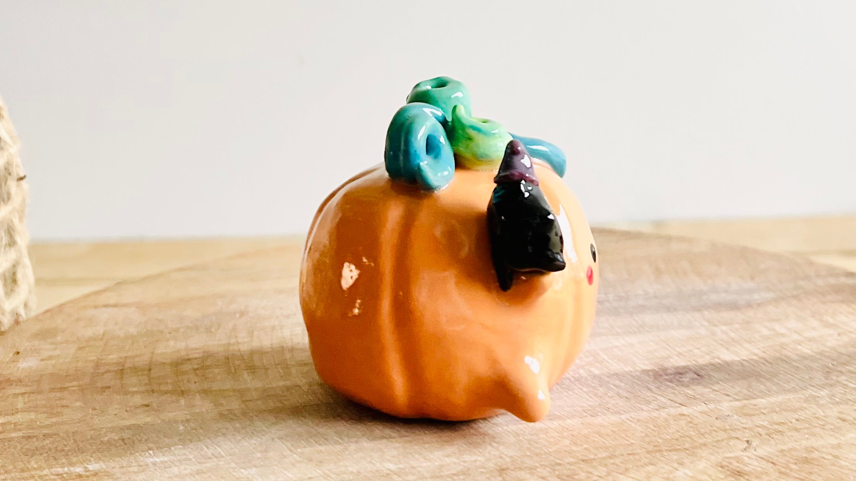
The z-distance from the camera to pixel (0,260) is 0.41 m.
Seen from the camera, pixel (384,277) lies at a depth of 0.36 m.
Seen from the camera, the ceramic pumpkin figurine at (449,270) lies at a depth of 0.36 m.
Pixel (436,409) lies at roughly 0.36 m from the camera.
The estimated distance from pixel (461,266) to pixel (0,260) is 0.11 m.
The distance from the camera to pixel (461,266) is 0.36 m.
